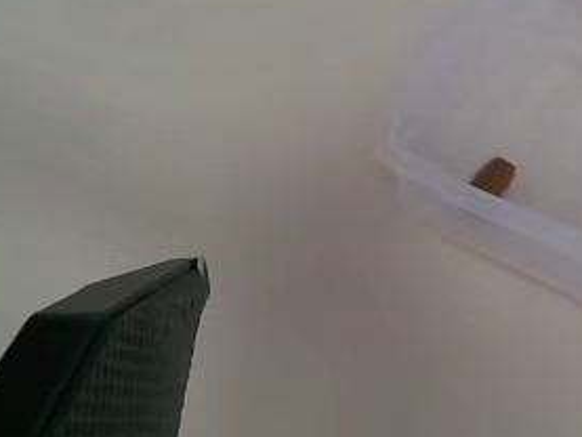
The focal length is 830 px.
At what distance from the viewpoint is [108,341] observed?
0.08 metres

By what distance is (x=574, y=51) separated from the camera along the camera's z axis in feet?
0.89

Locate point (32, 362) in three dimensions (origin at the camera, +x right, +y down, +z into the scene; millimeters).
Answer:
(-21, 12, 73)

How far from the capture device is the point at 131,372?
0.08 m

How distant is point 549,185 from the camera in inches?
9.05

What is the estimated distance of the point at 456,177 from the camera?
0.23m

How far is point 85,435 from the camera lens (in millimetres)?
71

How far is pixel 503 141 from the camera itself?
24.4cm

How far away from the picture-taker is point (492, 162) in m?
0.23

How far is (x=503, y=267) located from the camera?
0.21 metres
